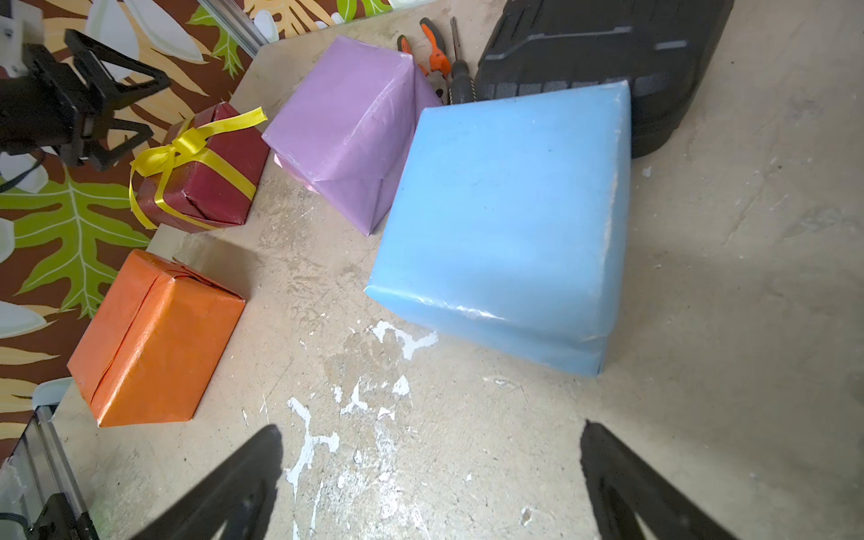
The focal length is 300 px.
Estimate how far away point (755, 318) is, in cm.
16.5
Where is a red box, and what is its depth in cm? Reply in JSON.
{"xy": [202, 195], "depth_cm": 36.3}
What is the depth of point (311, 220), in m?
0.355
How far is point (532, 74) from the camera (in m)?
0.201
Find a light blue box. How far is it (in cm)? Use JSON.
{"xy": [499, 265], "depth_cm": 15.3}
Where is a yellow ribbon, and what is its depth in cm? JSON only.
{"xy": [157, 160], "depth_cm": 39.4}
